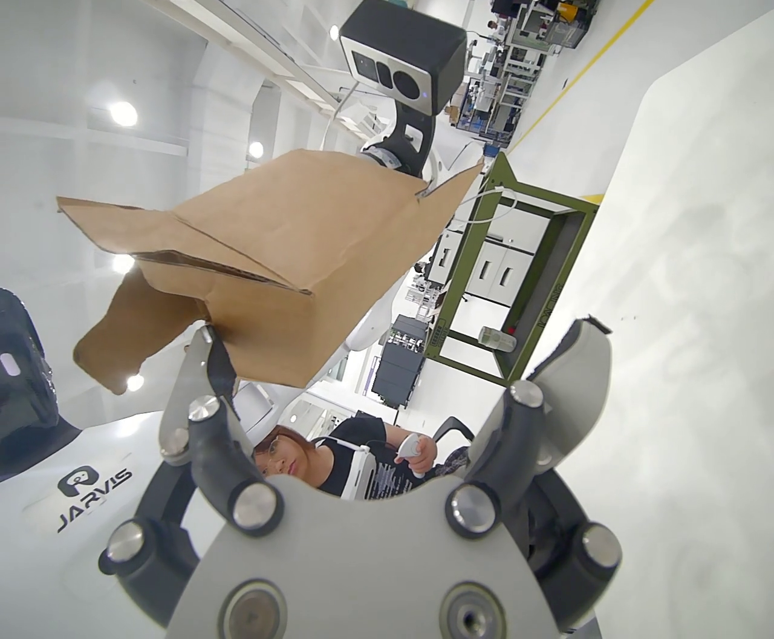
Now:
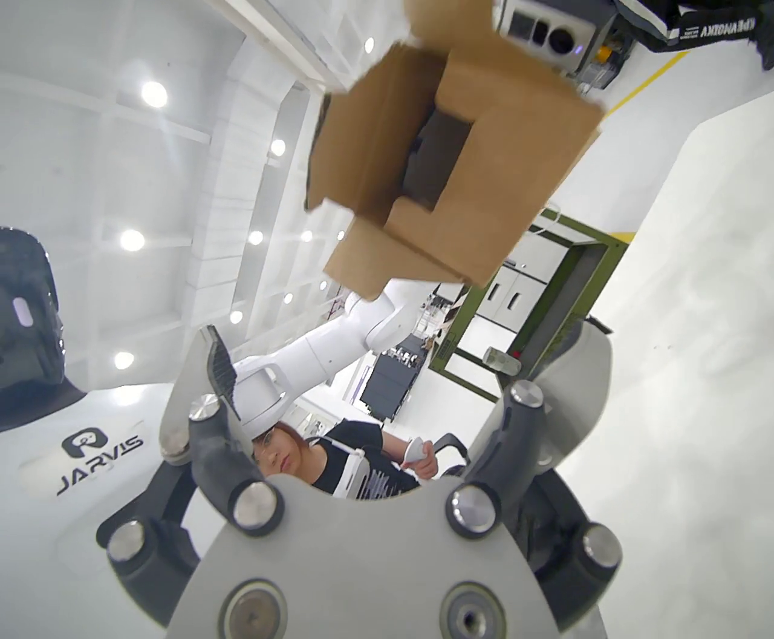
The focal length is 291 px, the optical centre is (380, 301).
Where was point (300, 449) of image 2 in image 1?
[306, 452]
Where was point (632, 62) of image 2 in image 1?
[600, 16]
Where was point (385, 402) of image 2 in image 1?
[397, 389]
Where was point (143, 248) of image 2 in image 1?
[135, 268]
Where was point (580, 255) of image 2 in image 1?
[562, 224]
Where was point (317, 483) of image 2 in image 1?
[325, 482]
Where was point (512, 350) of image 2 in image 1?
[506, 326]
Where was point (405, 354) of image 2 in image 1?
[410, 340]
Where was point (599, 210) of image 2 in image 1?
[583, 173]
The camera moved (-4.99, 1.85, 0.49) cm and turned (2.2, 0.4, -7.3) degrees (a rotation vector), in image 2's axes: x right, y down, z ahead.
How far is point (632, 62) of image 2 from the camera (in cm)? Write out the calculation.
Match in image 1: (600, 16)
Lens distortion: too large to triangulate
Depth by eye ≈ 211.5 cm
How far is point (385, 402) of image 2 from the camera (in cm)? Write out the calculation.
Match in image 1: (397, 389)
Lens distortion: small
Without the rotation = (397, 389) rotated by (-2.2, -0.4, 7.3) degrees = (383, 403)
Parallax in x = 383 - 385 = -2 px, too small to triangulate
Depth by eye ≈ 432.7 cm
